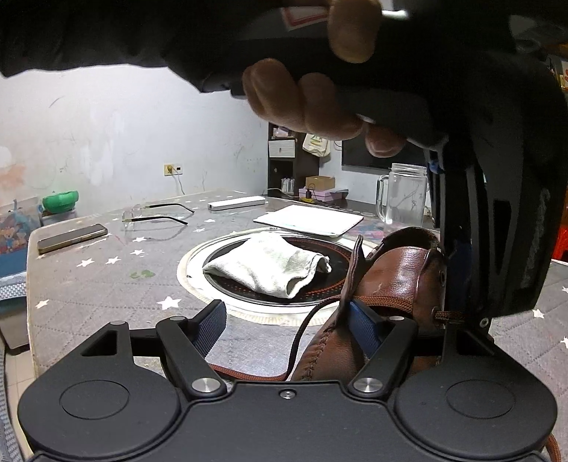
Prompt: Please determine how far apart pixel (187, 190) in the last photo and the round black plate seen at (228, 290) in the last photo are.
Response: The distance is about 2.05 metres.

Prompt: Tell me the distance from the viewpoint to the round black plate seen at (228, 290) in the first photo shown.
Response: The round black plate seen at (228, 290) in the first photo shown sits about 0.31 metres away.

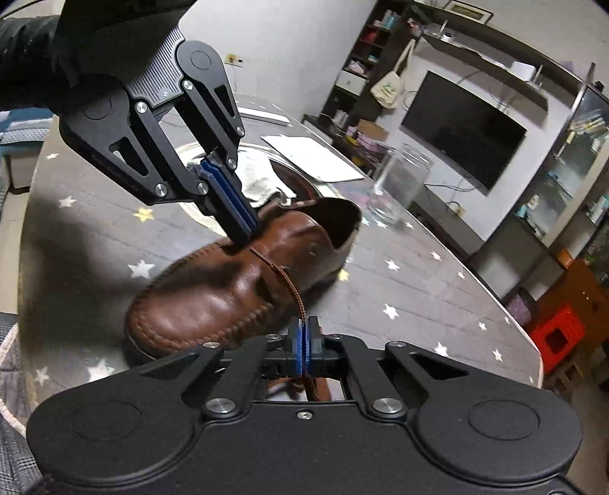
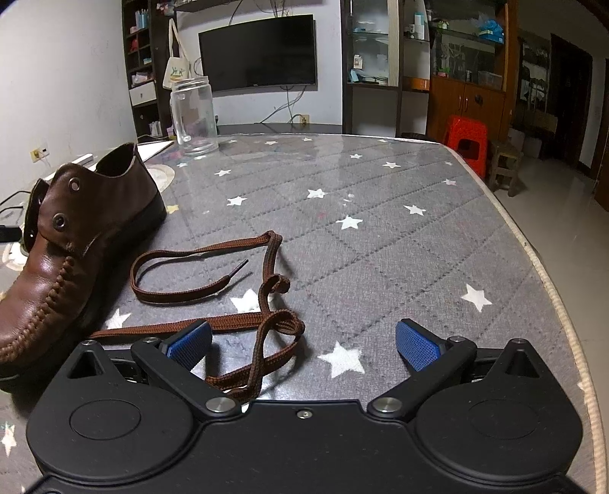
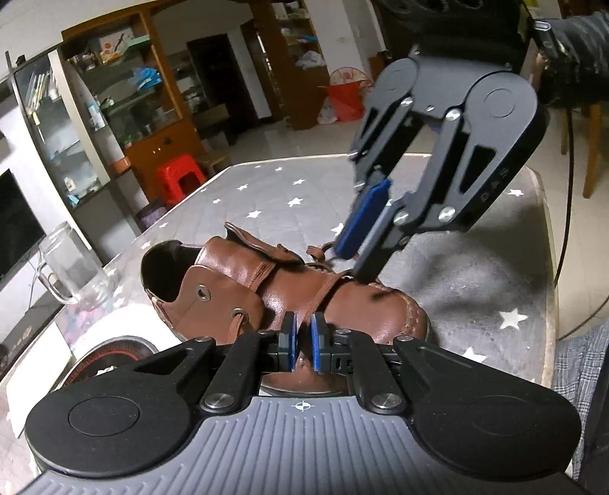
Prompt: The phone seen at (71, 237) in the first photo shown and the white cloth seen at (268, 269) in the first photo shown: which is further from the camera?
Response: The phone.

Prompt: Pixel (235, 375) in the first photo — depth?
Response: 0.18 metres or so.

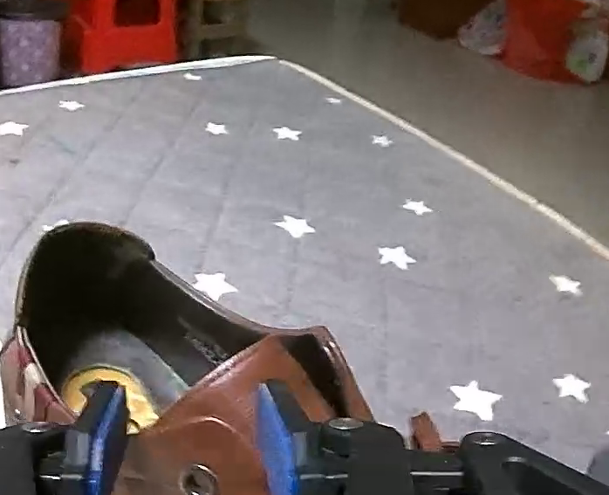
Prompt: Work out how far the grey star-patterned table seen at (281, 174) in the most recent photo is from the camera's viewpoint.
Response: Depth: 0.47 metres.

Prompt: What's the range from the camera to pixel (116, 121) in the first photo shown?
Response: Approximately 1.58 metres.

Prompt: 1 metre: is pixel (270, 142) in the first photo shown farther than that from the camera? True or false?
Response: True.

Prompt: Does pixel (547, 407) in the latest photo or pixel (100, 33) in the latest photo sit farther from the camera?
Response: Pixel (100, 33) in the latest photo is the farther one.

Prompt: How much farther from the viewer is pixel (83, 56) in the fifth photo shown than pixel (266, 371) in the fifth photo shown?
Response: My estimate is 1.85 metres.

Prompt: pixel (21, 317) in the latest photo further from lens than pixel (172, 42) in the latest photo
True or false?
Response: False.

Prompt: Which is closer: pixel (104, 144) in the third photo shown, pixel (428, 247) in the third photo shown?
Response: Pixel (428, 247) in the third photo shown.

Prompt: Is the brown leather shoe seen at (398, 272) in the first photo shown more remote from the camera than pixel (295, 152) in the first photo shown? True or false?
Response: False.

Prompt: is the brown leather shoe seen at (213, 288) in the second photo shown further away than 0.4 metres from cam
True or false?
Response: False.

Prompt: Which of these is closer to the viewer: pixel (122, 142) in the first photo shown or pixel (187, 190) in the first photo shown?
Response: Pixel (122, 142) in the first photo shown is nearer.

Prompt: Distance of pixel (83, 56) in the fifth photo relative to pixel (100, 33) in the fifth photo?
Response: 0.10 metres or so.

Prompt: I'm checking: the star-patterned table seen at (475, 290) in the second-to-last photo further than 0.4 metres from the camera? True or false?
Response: False.

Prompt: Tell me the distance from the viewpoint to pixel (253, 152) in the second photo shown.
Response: The camera is 0.49 metres from pixel (253, 152) in the second photo shown.

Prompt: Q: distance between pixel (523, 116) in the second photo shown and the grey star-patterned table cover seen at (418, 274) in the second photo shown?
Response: About 2.17 metres.

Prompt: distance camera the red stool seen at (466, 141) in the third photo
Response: Around 1.69 metres.

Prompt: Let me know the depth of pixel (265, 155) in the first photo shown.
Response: 2.76 metres or so.

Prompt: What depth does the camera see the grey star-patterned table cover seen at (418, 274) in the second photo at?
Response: Roughly 0.42 metres from the viewpoint.

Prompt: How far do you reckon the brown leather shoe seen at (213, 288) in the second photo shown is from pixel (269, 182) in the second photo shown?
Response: ~0.23 metres

